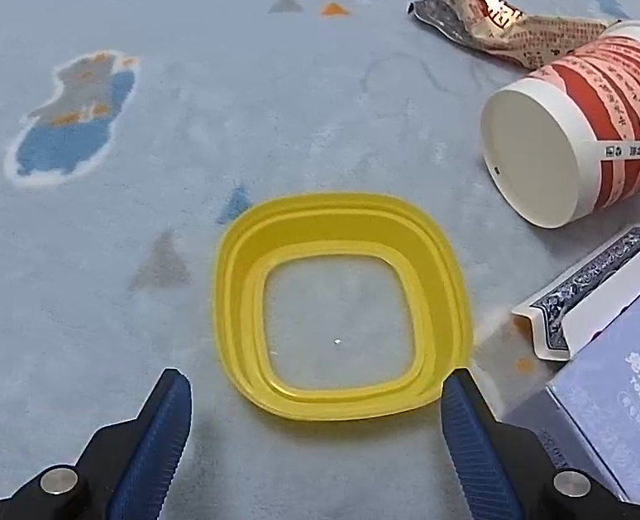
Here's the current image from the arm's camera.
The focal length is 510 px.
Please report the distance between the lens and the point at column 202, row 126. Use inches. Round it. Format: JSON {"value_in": 8}
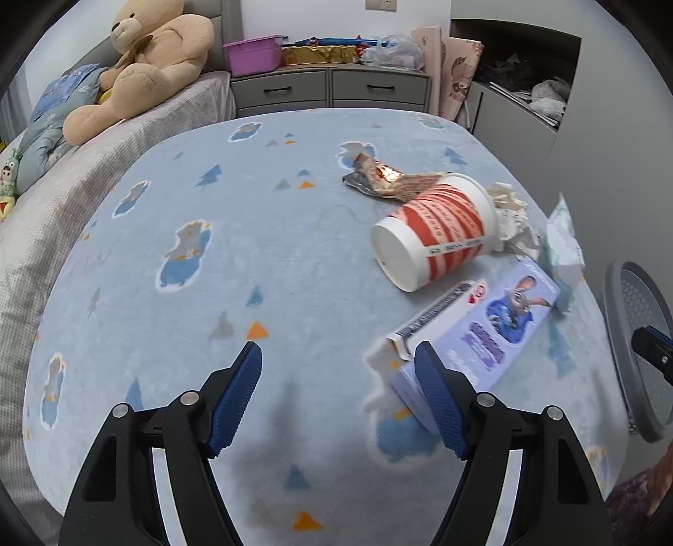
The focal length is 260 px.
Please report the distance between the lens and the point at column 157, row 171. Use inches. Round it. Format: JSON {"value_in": 13}
